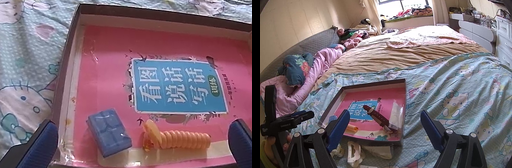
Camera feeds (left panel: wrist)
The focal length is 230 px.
Can you measure the blue clip at (x=109, y=132) to the shallow dark box at (x=241, y=64)?
24.3 cm
Depth of the shallow dark box at (x=241, y=64) from the viewer?
34.5 cm
Determine the physical width of the blue clip at (x=109, y=132).
3.0 cm
